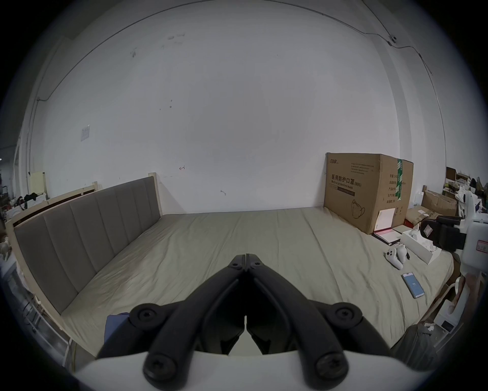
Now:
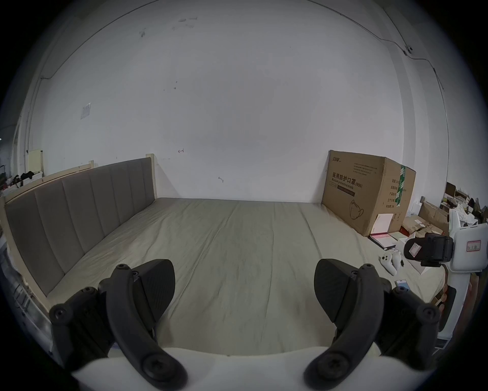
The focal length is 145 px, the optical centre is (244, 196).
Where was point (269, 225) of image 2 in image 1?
[274, 233]
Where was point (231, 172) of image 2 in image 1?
[232, 184]
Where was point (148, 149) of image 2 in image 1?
[150, 168]
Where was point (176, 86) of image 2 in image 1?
[172, 105]
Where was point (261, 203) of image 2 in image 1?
[264, 212]
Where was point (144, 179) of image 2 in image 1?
[148, 198]
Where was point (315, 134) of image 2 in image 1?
[310, 139]
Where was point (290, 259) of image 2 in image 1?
[296, 264]
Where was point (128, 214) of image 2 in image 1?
[136, 233]
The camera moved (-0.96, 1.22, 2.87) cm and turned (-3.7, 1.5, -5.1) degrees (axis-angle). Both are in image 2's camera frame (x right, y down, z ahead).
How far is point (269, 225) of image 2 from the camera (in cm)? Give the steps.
In image 1: (274, 233)
Lens distortion: small
With the camera's turn undone = (274, 233) rotated by (3.7, -1.5, 5.1) degrees = (267, 225)
Disparity in x = 267 - 269 = -2 px, too small to triangulate
Depth: about 79.3 cm
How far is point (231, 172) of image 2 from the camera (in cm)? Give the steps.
In image 1: (232, 184)
Lens distortion: small
With the camera's turn undone = (232, 184) rotated by (3.7, -1.5, 5.1) degrees = (230, 173)
Disparity in x = 230 - 231 = -1 px, too small to triangulate
Depth: about 111.9 cm
